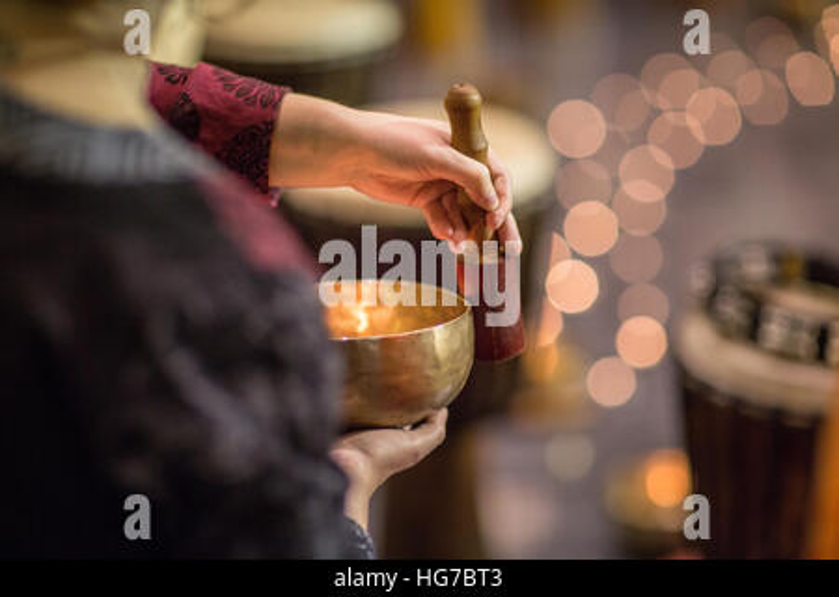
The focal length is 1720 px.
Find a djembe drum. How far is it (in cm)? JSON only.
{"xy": [487, 383], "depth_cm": 211.6}
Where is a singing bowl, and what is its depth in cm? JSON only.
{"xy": [401, 355], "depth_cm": 122.5}
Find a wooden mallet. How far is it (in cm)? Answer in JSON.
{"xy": [478, 234], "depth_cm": 131.4}
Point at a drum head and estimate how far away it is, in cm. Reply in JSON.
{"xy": [502, 142], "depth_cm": 217.6}
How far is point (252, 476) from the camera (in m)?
0.990
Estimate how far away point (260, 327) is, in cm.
98.5
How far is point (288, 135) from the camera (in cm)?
130.8
